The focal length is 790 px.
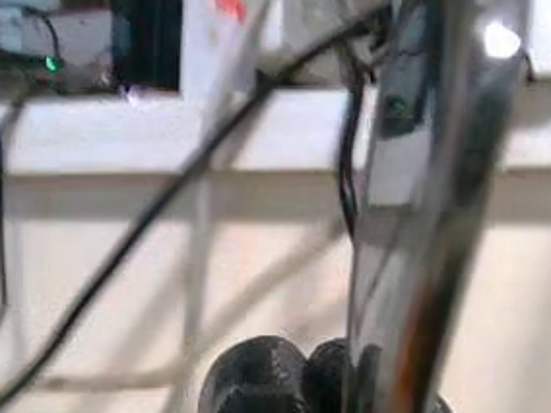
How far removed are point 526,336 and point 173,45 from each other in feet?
0.815

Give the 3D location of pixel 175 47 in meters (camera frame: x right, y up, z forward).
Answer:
(-0.057, 0.089, 0.452)

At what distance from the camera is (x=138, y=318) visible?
424mm

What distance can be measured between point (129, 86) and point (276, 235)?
126mm

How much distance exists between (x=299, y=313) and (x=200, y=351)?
5.9 cm

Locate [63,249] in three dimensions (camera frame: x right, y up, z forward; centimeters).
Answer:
(-12.0, -2.5, 43.4)

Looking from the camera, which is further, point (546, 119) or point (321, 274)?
point (321, 274)

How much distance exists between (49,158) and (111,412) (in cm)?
14.8

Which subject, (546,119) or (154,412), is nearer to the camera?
(546,119)

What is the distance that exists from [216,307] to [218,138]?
10.0 centimetres

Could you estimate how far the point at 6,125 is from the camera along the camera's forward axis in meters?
0.403

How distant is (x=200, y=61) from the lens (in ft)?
1.449

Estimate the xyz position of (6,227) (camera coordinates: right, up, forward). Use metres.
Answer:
(-0.155, -0.013, 0.443)

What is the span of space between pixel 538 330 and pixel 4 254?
0.966 feet

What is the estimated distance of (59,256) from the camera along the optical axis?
435 mm

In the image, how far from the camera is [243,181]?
0.406 m

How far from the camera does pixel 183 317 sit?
0.416 meters

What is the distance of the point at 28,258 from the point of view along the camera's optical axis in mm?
440

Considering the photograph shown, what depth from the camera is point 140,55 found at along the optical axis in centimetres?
45.1

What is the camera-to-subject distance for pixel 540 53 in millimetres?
321
